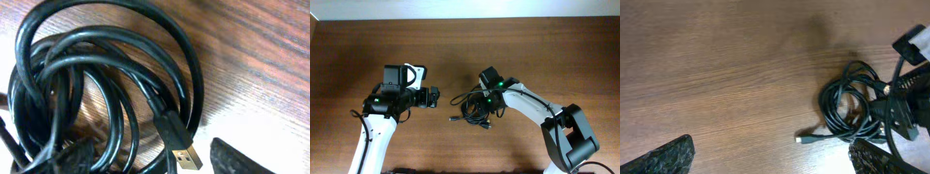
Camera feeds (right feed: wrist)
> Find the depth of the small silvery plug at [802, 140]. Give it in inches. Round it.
11 inches.
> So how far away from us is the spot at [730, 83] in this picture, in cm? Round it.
27 centimeters.
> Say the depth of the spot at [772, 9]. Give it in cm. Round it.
29 centimeters.
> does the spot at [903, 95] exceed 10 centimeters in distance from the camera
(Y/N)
Y.
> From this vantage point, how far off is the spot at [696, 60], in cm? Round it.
26 centimeters.
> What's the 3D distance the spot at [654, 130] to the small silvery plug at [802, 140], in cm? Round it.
23 centimeters.
